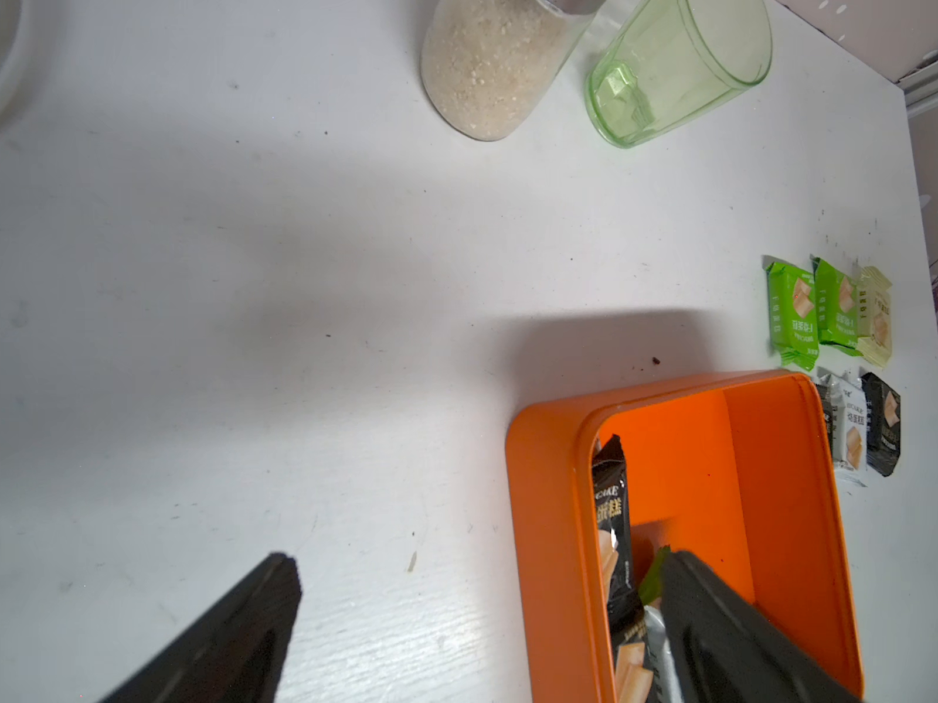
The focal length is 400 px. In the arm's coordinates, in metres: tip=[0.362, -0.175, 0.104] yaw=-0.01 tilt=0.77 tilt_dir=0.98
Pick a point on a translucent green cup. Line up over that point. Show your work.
Translucent green cup: pixel (689, 52)
Going straight down, the gripper lands at: (386, 495)
Gap right in the picture ≈ 0.121 m
Gap up in the picture ≈ 0.195 m
Picture right, in the arm's axes = (cos(yaw), sin(yaw)) = (cos(-0.01), sin(-0.01)) = (1.000, -0.010)
Picture up, in the arm's axes = (-sin(yaw), cos(yaw)) = (0.010, 1.000)
Move = gap right × picture right + gap up × picture up = 0.121 × (1.000, -0.010) + 0.195 × (0.010, 1.000) = (0.123, 0.194) m
New position = tip + move = (0.362, -0.175) + (0.123, 0.194) = (0.485, 0.019) m
Length of the move = √(0.123² + 0.194²) = 0.230 m
Lined up already (within 0.02 m)? 0.230 ≥ 0.02, so no
